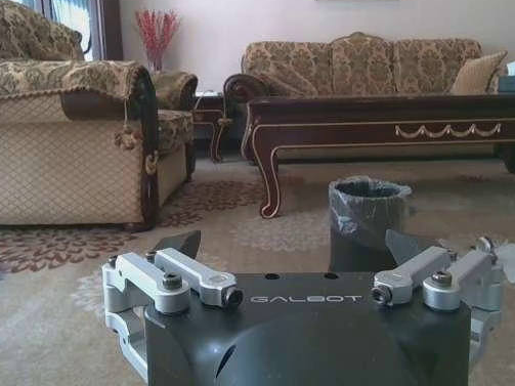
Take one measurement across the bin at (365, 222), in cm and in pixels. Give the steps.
Actual size ≈ 20.1 cm
Edges: (330, 222), (404, 224)
Size in pixels = √((404 − 330)² + (224 − 222)²) = 74 px
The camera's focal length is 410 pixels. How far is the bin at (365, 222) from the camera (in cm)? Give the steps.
Depth = focal length × actual size ÷ size in pixels = 410 × 20.1 ÷ 74 = 111.4 cm
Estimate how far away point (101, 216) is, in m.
1.551
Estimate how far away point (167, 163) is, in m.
1.905
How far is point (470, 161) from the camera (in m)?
2.883
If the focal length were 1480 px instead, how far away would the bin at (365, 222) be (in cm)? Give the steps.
Depth = focal length × actual size ÷ size in pixels = 1480 × 20.1 ÷ 74 = 402.0 cm
